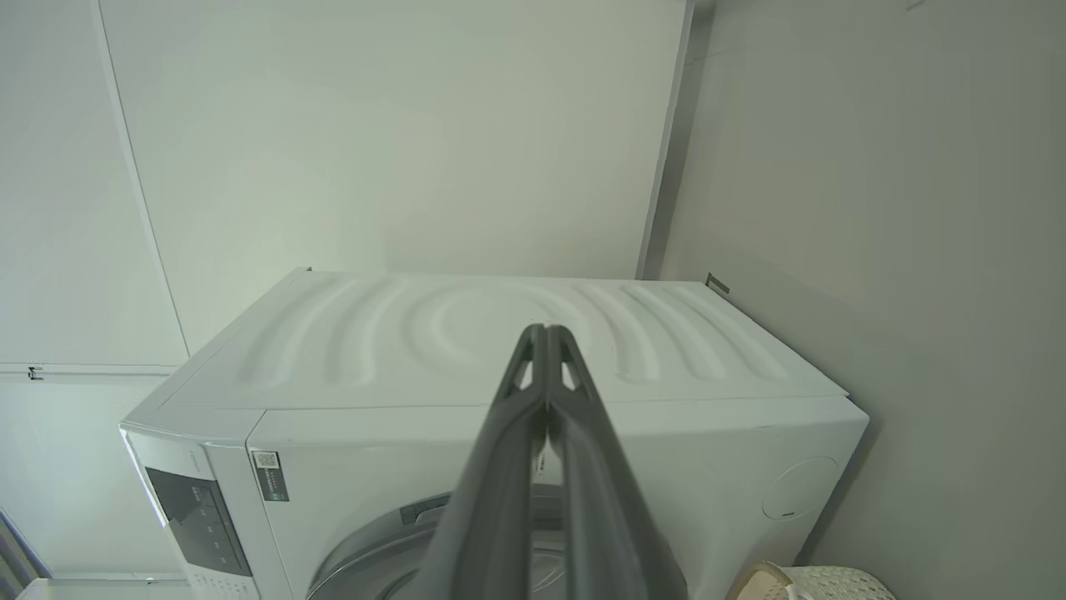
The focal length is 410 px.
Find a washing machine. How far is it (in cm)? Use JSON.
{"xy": [301, 438], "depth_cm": 34.1}
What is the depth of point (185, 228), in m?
0.738
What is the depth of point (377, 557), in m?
0.358
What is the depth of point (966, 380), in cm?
33.4
